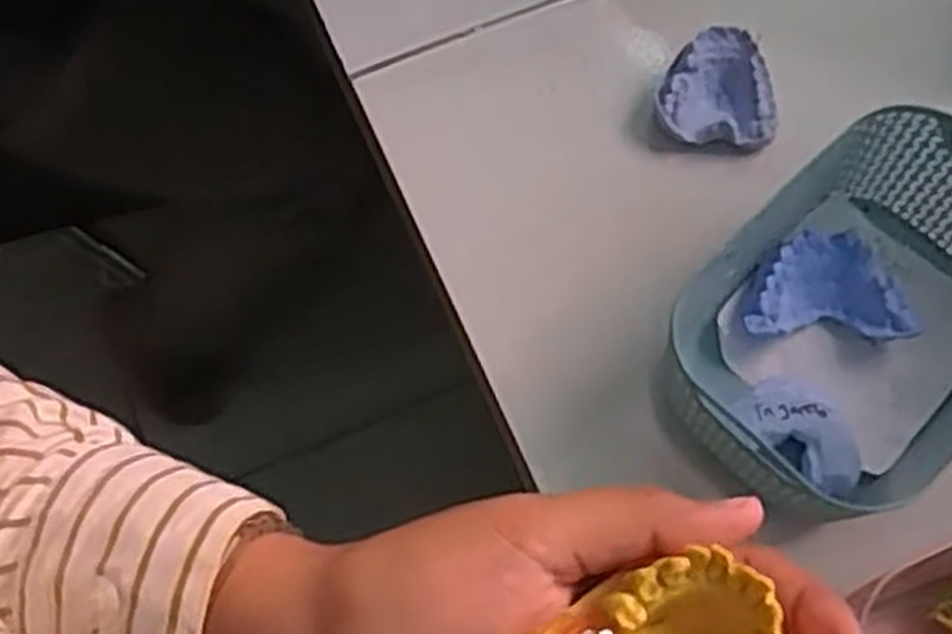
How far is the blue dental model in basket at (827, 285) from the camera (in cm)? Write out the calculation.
Edges: (737, 313), (915, 315)
Actual size ~ 8.2 cm
Size in the image = sqrt((915 - 737)**2 + (315 - 313)**2) = 178 px
Focal length ~ 1030 px
Distance = focal length * actual size / size in the image = 1030 * 8.2 / 178 = 47.4 cm
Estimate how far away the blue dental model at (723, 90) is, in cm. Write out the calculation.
Edges: (715, 26), (715, 149)
Actual size ~ 6.2 cm
Size in the image = 149 - 26 = 123 px
Distance = focal length * actual size / size in the image = 1030 * 6.2 / 123 = 51.9 cm
